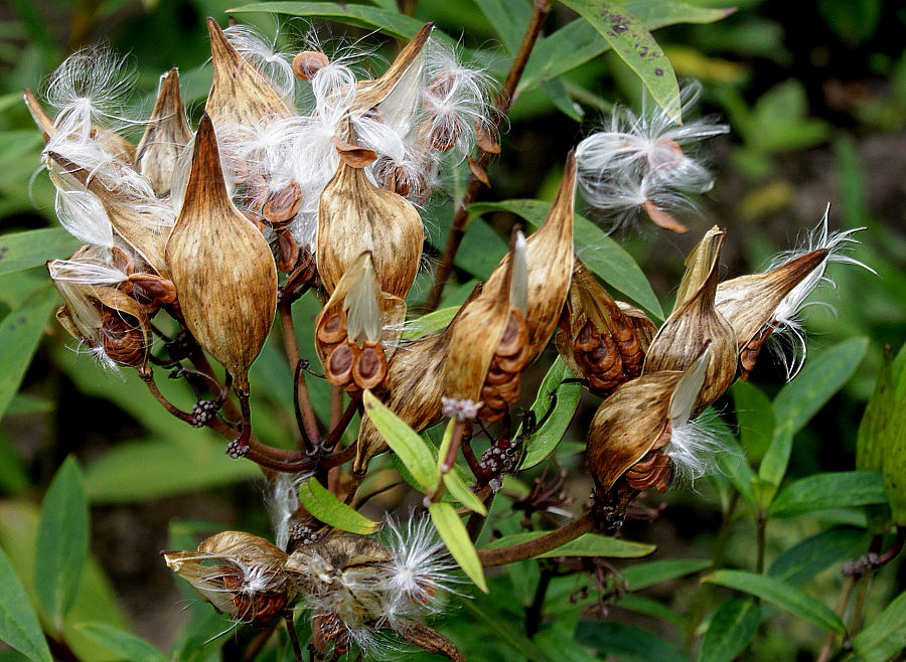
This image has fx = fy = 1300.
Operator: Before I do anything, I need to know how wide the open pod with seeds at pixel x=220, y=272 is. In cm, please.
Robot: approx. 2 centimeters
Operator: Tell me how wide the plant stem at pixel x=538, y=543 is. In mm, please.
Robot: approx. 3 millimeters
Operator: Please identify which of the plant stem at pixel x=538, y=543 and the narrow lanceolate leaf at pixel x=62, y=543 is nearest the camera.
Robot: the plant stem
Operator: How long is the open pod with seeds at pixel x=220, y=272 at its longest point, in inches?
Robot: approx. 3 inches
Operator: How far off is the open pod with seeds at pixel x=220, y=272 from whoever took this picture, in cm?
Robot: approx. 26 centimeters
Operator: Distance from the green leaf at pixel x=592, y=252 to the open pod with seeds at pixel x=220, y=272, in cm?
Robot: approx. 10 centimeters
